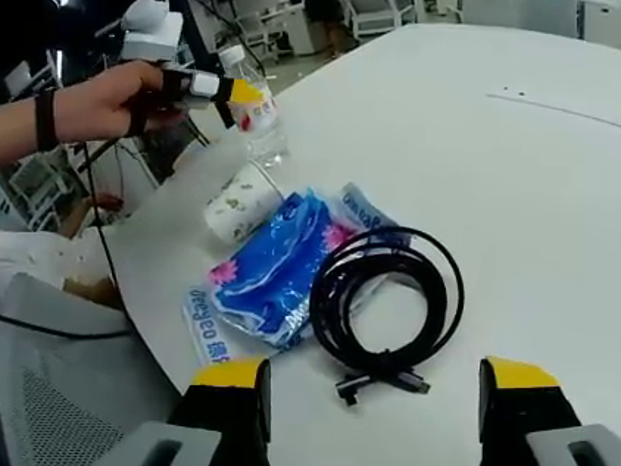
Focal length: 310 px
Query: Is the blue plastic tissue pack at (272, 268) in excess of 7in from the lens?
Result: Yes
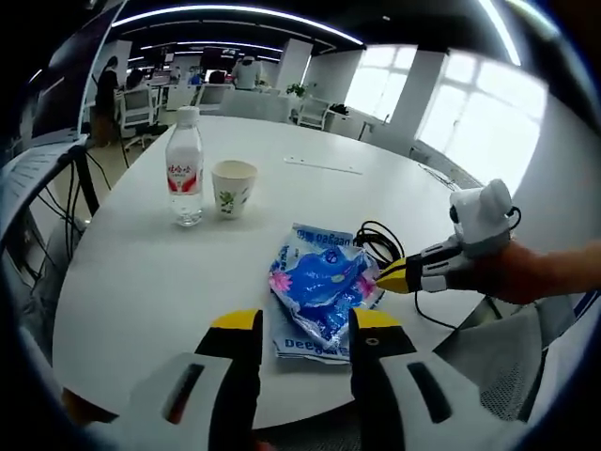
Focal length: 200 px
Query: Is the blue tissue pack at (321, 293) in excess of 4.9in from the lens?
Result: Yes
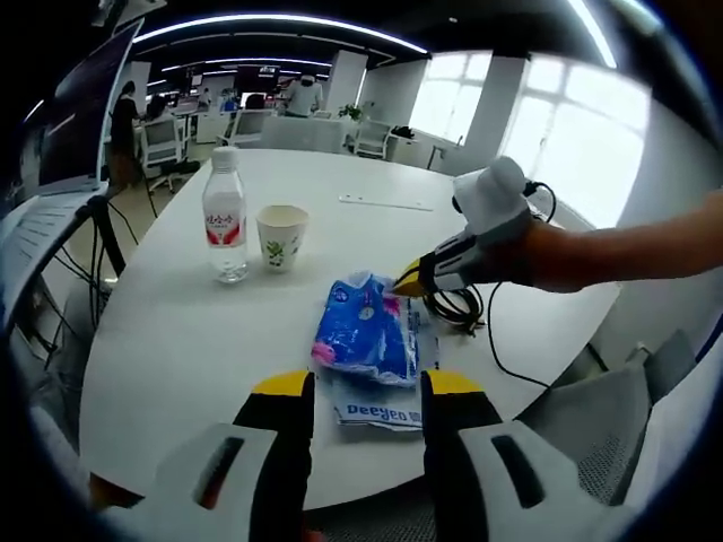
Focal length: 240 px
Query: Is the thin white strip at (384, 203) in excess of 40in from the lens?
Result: No
